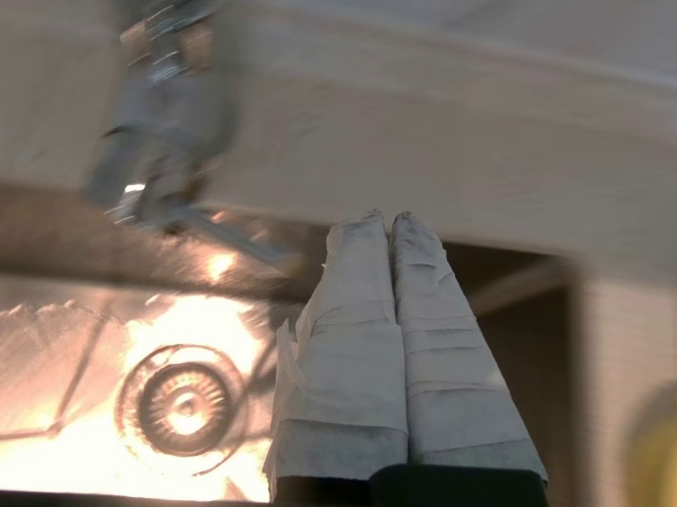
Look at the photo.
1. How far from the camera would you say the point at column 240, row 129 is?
30 cm
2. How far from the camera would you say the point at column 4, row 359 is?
45 cm
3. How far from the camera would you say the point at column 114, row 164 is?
20 cm
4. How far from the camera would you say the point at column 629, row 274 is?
32 cm
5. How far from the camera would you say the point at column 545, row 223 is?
32 cm
